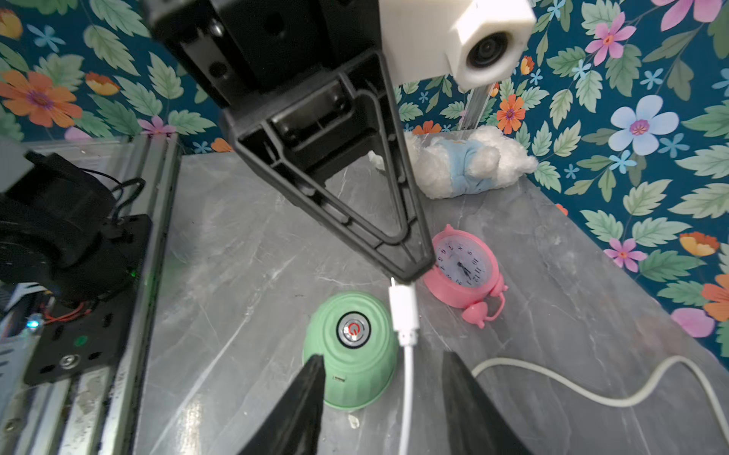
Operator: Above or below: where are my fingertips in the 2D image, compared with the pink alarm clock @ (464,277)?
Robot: Below.
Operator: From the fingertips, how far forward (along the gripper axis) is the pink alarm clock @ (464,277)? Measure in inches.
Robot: 9.1 inches.
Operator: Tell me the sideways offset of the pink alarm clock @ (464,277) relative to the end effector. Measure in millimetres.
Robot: Right: 124 millimetres.
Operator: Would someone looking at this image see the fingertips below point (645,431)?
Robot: No.
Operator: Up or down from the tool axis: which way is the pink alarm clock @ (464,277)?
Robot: Down.
